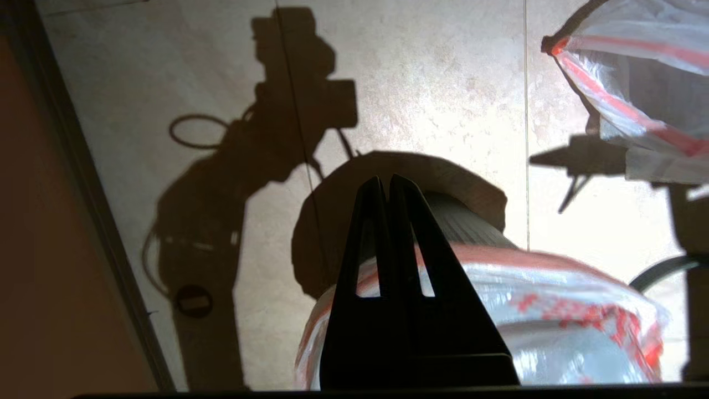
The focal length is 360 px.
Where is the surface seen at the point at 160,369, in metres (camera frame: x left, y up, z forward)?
(0.323, -0.278, 0.600)

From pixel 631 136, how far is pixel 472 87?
0.666ft

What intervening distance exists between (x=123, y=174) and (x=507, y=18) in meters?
0.561

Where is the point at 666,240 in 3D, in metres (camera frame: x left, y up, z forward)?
(-0.488, -0.058, 0.556)

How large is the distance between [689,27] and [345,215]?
40.9cm

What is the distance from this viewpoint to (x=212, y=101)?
488 millimetres

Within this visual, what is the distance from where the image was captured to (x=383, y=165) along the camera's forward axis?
500 millimetres

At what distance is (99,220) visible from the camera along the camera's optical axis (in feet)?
1.722

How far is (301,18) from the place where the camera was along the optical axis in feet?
1.476

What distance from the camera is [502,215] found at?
20.53 inches

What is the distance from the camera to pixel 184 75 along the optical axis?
0.481m

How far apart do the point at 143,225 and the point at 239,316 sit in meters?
0.204

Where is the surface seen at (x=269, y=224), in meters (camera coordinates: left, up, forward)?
(0.125, -0.031, 0.537)

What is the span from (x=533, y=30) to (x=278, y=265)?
1.535 ft

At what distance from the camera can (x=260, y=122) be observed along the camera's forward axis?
0.492m

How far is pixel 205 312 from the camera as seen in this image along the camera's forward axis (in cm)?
58.6

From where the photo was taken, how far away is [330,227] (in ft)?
1.747

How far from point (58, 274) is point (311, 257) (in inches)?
12.67
